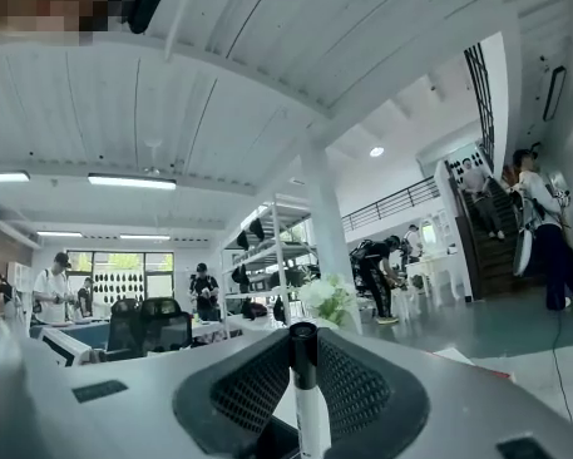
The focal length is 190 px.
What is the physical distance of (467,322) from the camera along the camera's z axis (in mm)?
1385

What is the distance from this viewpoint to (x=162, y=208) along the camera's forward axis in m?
3.62

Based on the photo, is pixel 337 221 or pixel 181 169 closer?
pixel 337 221

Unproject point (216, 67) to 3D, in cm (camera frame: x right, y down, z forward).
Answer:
(-57.2, -127.1, 120.1)

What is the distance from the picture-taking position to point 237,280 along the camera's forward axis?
2.31 metres

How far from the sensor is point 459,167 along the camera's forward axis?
4.86 m

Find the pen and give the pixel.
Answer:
(310,418)

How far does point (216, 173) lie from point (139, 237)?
2819 millimetres

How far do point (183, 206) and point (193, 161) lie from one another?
154.1 cm

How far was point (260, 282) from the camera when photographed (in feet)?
8.02

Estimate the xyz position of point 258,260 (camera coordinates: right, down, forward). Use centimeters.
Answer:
(-31.2, 34.4, 210.5)

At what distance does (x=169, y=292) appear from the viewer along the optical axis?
5263 mm

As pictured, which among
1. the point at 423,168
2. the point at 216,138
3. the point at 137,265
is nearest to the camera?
the point at 216,138

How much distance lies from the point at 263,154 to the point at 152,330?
240.0cm

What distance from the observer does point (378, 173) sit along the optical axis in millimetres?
6710

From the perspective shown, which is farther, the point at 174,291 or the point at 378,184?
the point at 378,184

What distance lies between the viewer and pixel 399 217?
574.5cm

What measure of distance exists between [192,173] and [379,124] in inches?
252.07
